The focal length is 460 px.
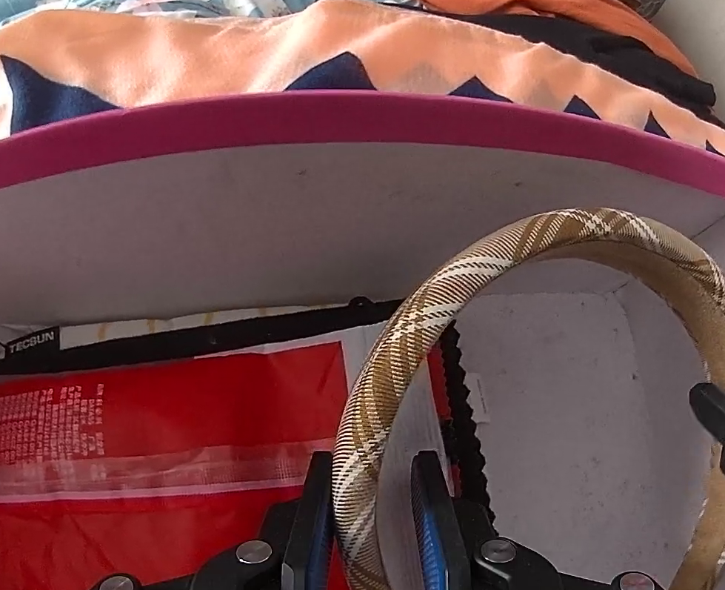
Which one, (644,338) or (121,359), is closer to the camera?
(121,359)

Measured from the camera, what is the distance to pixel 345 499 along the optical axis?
0.292 feet

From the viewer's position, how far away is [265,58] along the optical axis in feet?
0.81

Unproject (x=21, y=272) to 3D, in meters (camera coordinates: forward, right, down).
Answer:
(0.103, -0.096, -0.009)

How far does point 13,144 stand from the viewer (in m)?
0.07

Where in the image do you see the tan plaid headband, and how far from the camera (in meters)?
[530,242], 0.091 meters

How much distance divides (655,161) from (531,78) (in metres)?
0.20

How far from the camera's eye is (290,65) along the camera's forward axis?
0.23 m

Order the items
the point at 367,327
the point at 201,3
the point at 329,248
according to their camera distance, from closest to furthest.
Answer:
the point at 329,248 → the point at 367,327 → the point at 201,3

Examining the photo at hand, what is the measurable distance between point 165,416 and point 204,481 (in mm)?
22

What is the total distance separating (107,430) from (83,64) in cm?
25.3

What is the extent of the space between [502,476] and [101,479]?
0.447 ft

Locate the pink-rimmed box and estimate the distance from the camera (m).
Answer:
(299, 113), 0.083 m

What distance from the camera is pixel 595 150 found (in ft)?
0.32

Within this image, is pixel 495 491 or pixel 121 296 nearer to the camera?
pixel 121 296

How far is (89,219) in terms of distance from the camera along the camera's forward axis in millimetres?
92

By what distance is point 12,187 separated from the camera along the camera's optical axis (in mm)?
77

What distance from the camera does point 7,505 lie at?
0.10 meters

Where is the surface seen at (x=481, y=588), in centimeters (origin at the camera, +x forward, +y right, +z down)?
(6.5, 2.1, 5.0)
